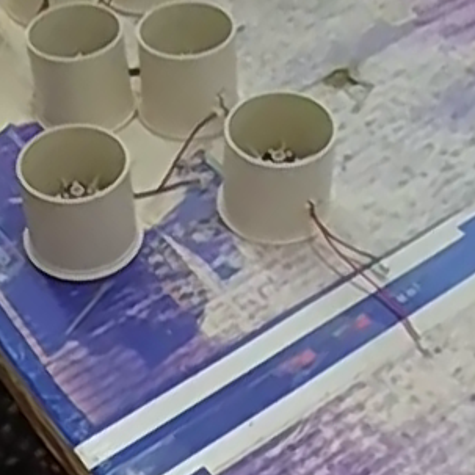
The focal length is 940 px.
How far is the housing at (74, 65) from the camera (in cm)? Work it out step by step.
Opposite edges: (82, 2), (81, 124)
Physical size ≈ 6.5 cm
Apparent size = √((82 - 81)² + (124 - 2)²) = 122 px
Depth = focal length · physical size / apparent size = 940 · 6.5 / 122 = 50.1 cm
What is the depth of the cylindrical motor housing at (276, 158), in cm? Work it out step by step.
Opposite edges: (276, 92), (276, 244)
Physical size ≈ 7.2 cm
Apparent size = 244 - 92 = 152 px
Depth = focal length · physical size / apparent size = 940 · 7.2 / 152 = 44.5 cm
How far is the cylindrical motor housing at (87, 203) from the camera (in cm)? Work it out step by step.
Opposite edges: (79, 125), (79, 282)
Physical size ≈ 7.4 cm
Apparent size = 282 - 125 = 157 px
Depth = focal length · physical size / apparent size = 940 · 7.4 / 157 = 44.3 cm
